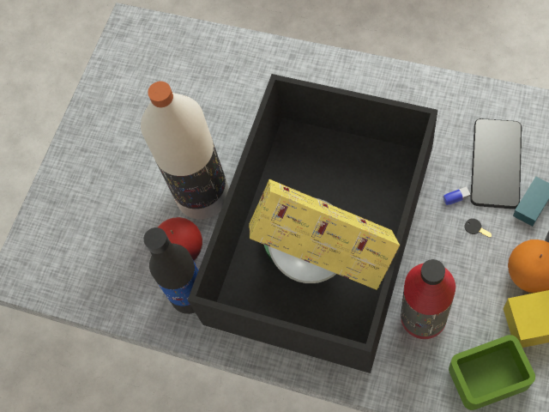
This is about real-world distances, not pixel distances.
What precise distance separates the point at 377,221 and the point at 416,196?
3.33 inches

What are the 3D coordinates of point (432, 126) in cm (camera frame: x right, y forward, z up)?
(23.2, 123.1, 11.6)

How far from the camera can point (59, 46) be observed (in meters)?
2.398

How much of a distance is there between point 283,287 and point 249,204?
0.146 meters

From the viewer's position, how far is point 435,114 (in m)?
1.239

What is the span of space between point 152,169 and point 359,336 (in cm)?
44.1

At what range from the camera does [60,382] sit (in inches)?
78.31

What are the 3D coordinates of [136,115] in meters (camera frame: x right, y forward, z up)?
(-0.235, 1.433, 0.154)

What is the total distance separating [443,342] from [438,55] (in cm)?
121.7

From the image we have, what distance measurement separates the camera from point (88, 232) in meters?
1.351

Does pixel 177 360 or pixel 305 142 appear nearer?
pixel 305 142

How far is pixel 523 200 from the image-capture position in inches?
50.13

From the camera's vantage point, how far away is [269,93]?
4.209 feet

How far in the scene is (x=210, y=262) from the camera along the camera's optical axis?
1.191 m

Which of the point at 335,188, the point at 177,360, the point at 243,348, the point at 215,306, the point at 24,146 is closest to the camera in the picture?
the point at 215,306

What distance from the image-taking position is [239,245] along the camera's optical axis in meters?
1.312

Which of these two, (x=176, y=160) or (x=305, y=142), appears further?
(x=305, y=142)
